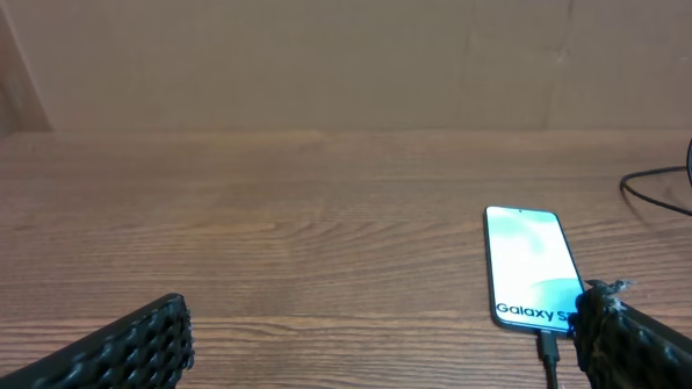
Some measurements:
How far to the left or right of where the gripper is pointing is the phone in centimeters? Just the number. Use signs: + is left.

-14.0

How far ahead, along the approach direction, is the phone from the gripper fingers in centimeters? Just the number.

18.9

